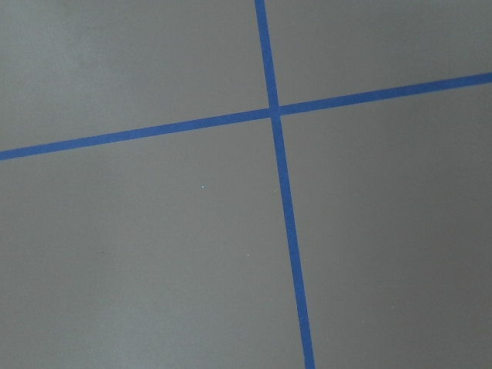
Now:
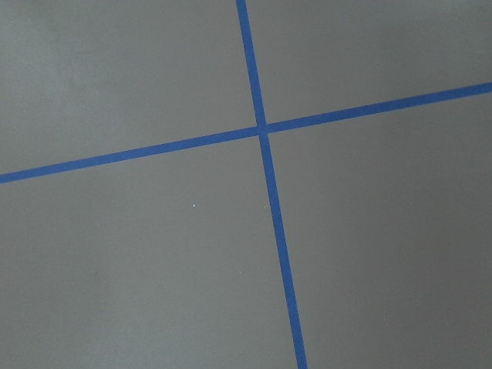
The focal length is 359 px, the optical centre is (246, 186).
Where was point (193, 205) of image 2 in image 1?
[202, 186]
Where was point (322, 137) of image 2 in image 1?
[336, 121]
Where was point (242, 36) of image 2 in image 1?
[257, 16]
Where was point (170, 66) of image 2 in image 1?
[182, 45]
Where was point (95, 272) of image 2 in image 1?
[101, 251]
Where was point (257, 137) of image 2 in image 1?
[269, 119]
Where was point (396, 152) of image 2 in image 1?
[410, 138]
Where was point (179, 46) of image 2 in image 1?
[192, 23]
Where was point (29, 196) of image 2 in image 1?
[36, 172]
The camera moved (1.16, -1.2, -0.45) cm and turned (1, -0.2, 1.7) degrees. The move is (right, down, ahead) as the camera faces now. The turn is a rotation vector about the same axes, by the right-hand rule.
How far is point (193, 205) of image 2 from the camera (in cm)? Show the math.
Same point in image 1: (202, 186)
Lens distortion: small
Corrected for the turn = (202, 186) rotated by (-1, 0.2, -1.7) degrees = (203, 194)
Parallax in y = 194 - 205 = -11 px
Pixels from centre = 194 - 186 = 8 px
Depth = (focal length * move down - pixels from centre * move ahead) / parallax = (359 * (-1.2) - 8 * (-0.45)) / (-11) = (-430.8 - (-3.6)) / (-11) = -427.2 / (-11) = 38.8 cm
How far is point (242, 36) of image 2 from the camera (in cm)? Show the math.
Same point in image 1: (257, 16)
Lens distortion: small
Corrected for the turn = (257, 16) rotated by (-1, 0.2, -1.7) degrees = (253, 23)
Parallax in y = 23 - 36 = -13 px
Pixels from centre = 23 - 186 = -163 px
Depth = (focal length * move down - pixels from centre * move ahead) / parallax = (359 * (-1.2) - (-163) * (-0.45)) / (-13) = (-430.8 - 73.35) / (-13) = -504.15 / (-13) = 38.8 cm
